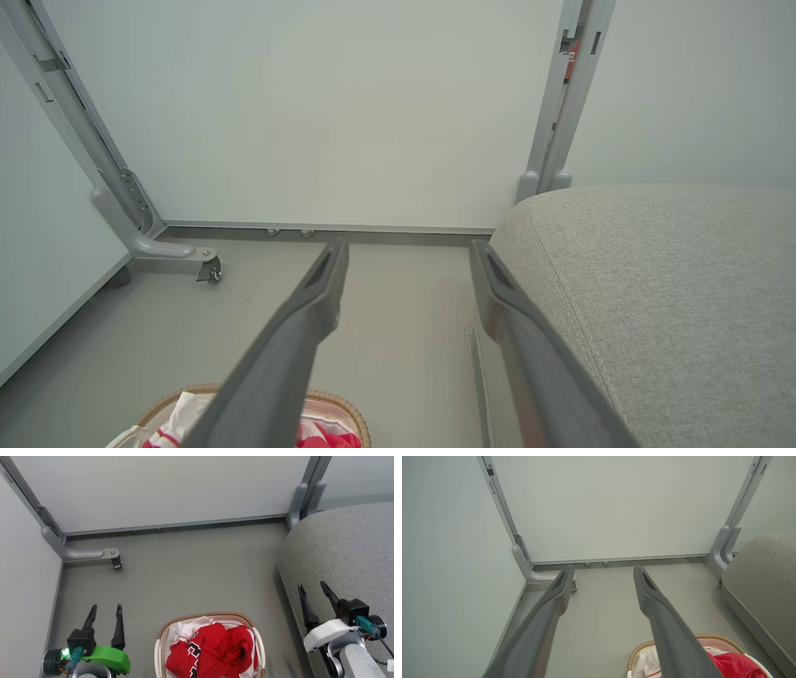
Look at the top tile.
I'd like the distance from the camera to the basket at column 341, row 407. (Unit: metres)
0.365
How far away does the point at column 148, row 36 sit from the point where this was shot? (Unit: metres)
0.538
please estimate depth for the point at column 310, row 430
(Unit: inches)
14.2
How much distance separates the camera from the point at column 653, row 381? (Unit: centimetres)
19.4
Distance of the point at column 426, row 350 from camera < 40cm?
No
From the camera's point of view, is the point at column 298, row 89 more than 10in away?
Yes
